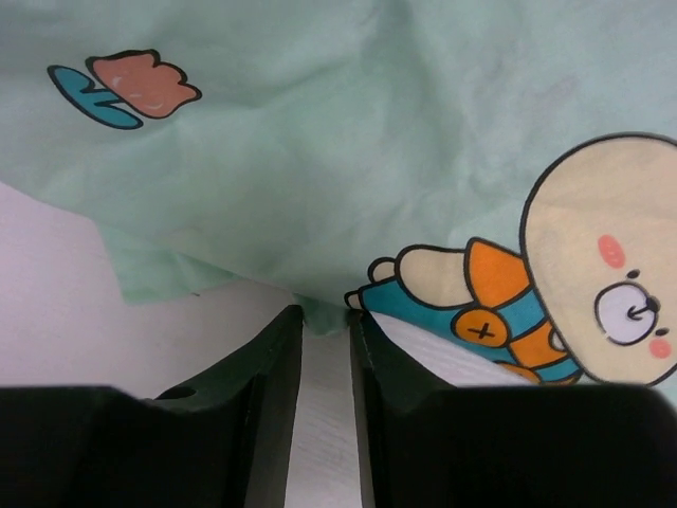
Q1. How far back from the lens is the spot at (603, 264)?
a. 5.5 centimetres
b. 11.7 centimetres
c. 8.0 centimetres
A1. b. 11.7 centimetres

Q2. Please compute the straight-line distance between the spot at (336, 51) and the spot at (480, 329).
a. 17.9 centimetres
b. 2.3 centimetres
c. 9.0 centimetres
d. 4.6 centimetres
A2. c. 9.0 centimetres

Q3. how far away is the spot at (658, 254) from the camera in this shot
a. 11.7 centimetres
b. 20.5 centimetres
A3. a. 11.7 centimetres

